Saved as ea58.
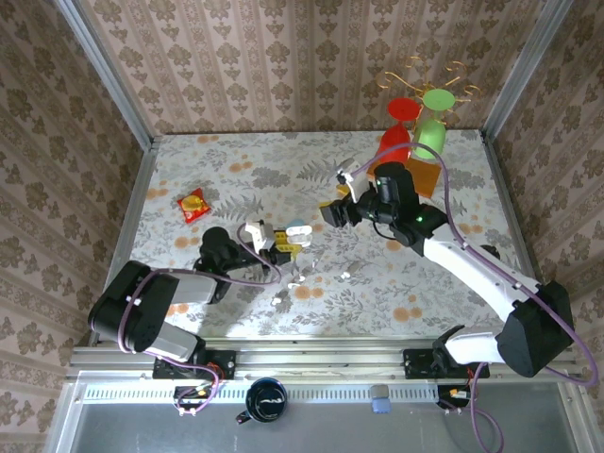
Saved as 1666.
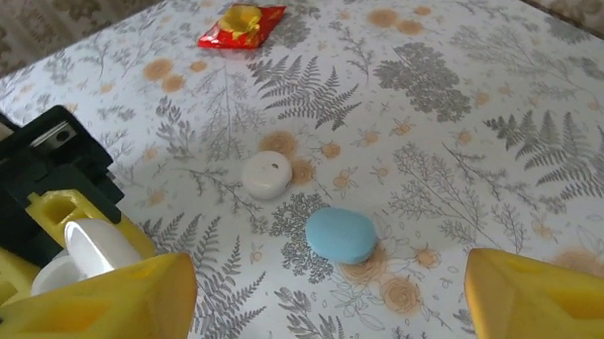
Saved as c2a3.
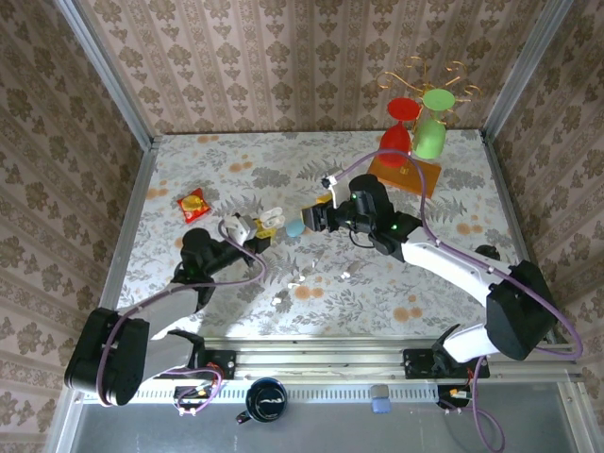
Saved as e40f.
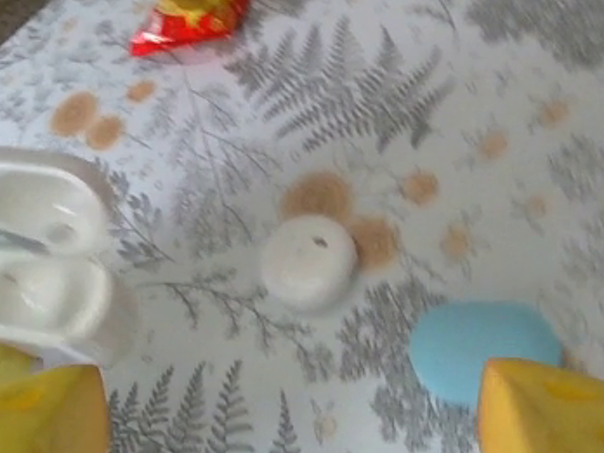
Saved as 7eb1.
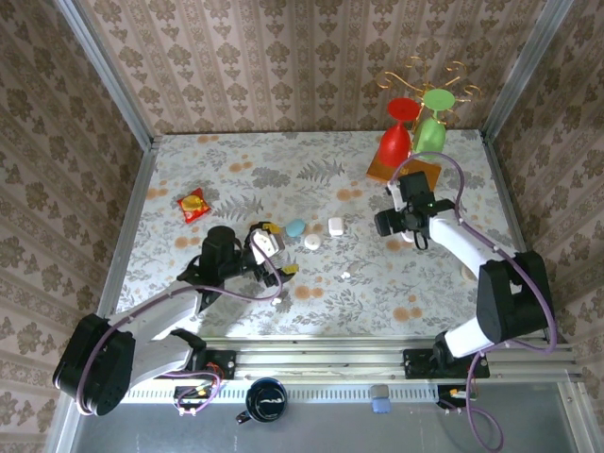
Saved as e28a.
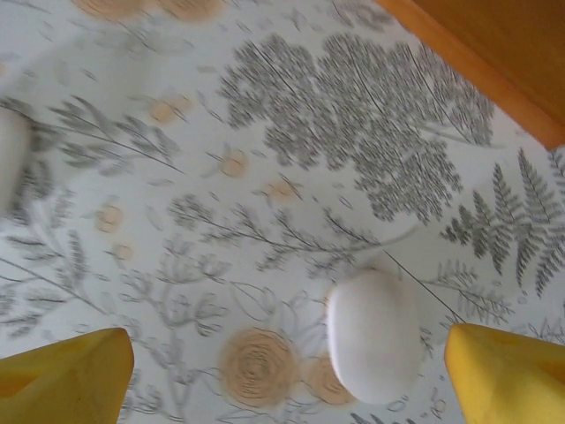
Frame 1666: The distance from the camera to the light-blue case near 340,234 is 32.4cm.
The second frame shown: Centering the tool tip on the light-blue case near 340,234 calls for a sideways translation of 1.2cm right.
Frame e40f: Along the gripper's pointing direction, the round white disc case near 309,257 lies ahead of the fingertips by 20.5cm.
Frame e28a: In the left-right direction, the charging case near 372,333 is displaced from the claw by 3.9cm right.
